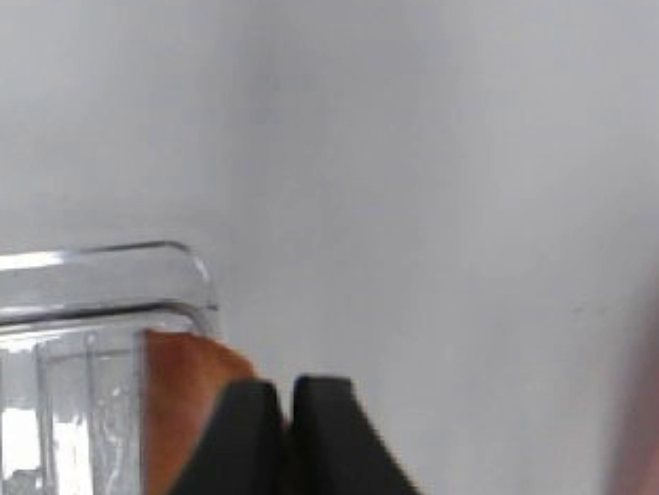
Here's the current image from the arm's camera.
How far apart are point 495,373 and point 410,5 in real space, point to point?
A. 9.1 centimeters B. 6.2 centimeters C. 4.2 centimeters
A. 9.1 centimeters
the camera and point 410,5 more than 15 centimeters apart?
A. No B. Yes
B. Yes
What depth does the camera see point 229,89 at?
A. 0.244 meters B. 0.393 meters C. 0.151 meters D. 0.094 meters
A. 0.244 meters
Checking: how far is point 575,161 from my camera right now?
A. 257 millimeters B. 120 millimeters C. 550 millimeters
A. 257 millimeters
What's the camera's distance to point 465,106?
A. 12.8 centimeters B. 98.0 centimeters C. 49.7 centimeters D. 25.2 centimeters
D. 25.2 centimeters
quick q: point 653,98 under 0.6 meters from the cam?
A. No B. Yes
B. Yes
